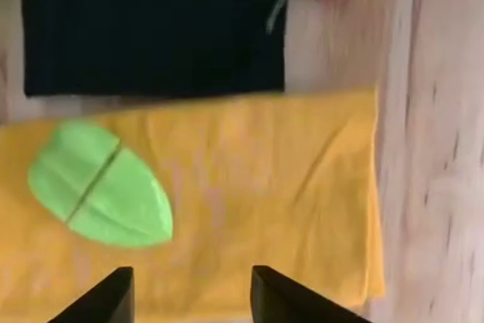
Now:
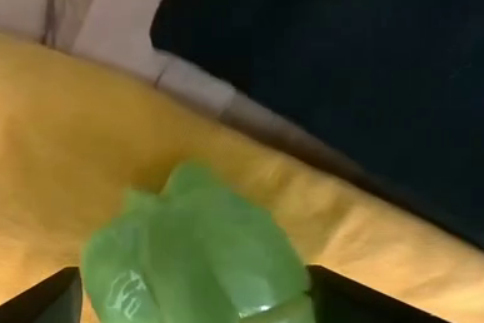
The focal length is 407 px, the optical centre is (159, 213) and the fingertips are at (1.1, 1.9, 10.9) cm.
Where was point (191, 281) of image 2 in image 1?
[71, 164]
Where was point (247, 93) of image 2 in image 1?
[83, 94]
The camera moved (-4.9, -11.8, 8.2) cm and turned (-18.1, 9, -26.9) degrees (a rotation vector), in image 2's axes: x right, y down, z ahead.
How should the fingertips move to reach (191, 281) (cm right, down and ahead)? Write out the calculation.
Match in image 1: (71, 164)
Lens distortion: small
Without the rotation = (71, 164) rotated by (18.1, -9, 26.9) degrees = (59, -36)
Disparity in y = -36 - 281 = -317 px
Pixels from centre = -36 - 213 = -249 px
Depth = (focal length · move down - pixels from centre · move ahead) / disparity = (407 · (-11.8) - (-249) · 8.2) / (-317) = (-4802.6 - (-2041.8)) / (-317) = -2760.8 / (-317) = 8.7 cm
Right of the camera = (x - centre x) · depth / focal length = (191 - 159) · 8.7 / 407 = 0.7 cm
Down from the camera = (y - centre y) · depth / focal length = (281 - 213) · 8.7 / 407 = 1.5 cm
Offset = (right, down, depth) - fingertips = (0.7, 1.5, 8.7) - (1.1, 1.9, 10.9) = (-0.4, -0.4, -2.2) cm
Would closing now pinch that exact spot? maybe
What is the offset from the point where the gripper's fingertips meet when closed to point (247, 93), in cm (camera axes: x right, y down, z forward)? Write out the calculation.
Match in image 1: (83, 94)
Lens distortion: small
Without the rotation = (83, 94) rotated by (18.1, -9, 26.9) degrees = (107, -113)
Disparity in y = -113 - 93 = -206 px
Pixels from centre = -113 - 213 = -326 px
Depth = (focal length · move down - pixels from centre · move ahead) / disparity = (407 · (-11.8) - (-326) · 8.2) / (-206) = (-4802.6 - (-2673.2)) / (-206) = -2129.4 / (-206) = 10.3 cm
Right of the camera = (x - centre x) · depth / focal length = (247 - 159) · 10.3 / 407 = 2.2 cm
Down from the camera = (y - centre y) · depth / focal length = (93 - 213) · 10.3 / 407 = -3.0 cm
Offset = (right, down, depth) - fingertips = (2.2, -3.0, 10.3) - (1.1, 1.9, 10.9) = (1.1, -4.9, -0.6) cm
Would closing now pinch that exact spot? no
